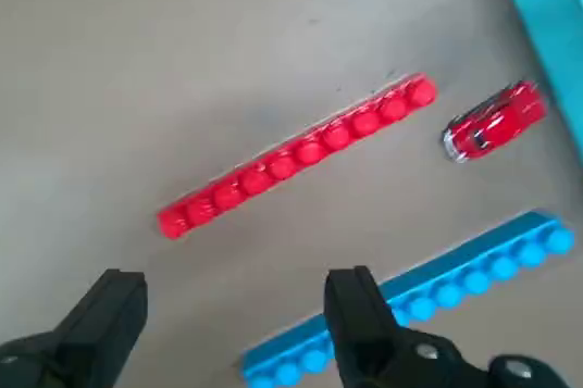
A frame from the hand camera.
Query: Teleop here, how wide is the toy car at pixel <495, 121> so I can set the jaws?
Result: ~50mm.
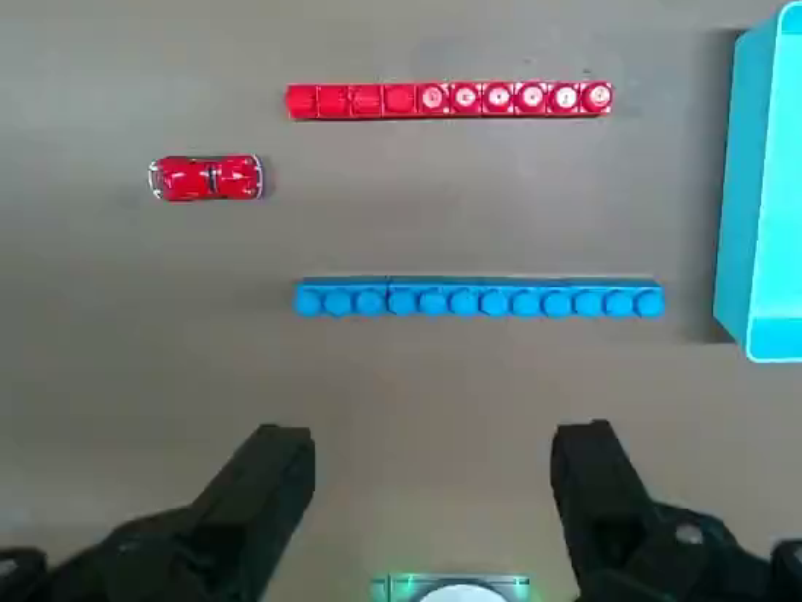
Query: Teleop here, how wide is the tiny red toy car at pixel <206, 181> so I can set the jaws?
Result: ~42mm.
